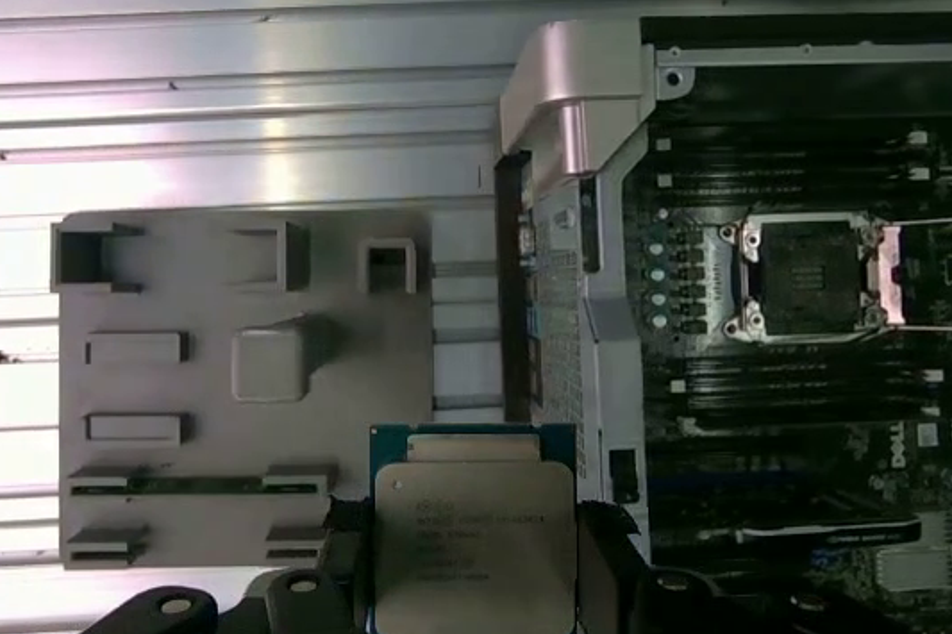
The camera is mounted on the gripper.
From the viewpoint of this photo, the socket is 16 inches away.
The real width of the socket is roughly 2 inches.
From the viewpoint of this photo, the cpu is 6 inches away.
